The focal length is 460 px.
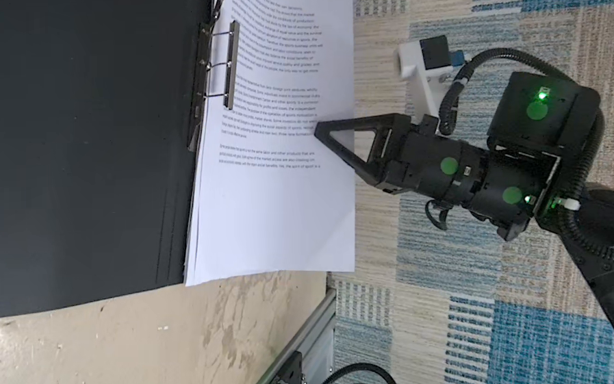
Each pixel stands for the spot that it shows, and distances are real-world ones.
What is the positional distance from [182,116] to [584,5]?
0.616 metres

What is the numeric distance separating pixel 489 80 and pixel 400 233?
0.256 meters

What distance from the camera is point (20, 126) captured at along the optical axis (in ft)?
0.688

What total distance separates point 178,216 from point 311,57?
25.5cm

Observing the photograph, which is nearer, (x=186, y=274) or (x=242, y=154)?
(x=186, y=274)

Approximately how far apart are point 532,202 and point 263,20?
0.300m

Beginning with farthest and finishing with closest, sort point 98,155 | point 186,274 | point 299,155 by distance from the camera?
point 299,155 > point 186,274 > point 98,155

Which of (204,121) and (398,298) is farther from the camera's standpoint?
(398,298)

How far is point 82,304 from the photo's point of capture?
0.258 m

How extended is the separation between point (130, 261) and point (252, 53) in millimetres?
246

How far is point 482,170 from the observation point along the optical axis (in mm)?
472

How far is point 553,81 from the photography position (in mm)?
466

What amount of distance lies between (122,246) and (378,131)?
11.36 inches

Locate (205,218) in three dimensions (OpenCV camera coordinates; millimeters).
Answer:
(-92, 21, 392)

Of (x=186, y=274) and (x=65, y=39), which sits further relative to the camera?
(x=186, y=274)

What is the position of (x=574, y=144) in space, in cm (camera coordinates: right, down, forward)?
(22.4, -3.9, 46.5)

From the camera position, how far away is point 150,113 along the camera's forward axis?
12.19 inches

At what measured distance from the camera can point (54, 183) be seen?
0.763ft

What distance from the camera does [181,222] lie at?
0.360 meters

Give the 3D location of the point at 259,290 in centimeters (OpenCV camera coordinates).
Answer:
(-6.0, 10.5, 52.8)

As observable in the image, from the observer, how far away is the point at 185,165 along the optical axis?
0.356 meters

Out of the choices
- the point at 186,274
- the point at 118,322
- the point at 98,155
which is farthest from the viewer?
the point at 186,274

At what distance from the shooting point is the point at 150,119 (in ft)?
1.018
